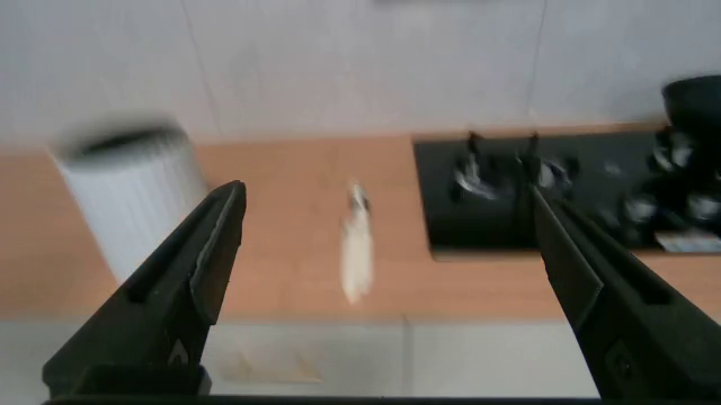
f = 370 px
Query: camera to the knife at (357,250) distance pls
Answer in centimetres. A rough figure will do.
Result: 56 cm
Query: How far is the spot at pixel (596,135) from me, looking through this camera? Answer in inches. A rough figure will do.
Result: 35 in
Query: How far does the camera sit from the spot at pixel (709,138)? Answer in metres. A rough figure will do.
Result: 0.64 m
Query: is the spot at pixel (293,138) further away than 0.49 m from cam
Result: yes
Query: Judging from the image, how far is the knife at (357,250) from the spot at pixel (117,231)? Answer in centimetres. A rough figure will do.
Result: 32 cm
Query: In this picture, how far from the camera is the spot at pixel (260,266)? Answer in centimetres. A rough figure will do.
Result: 56 cm
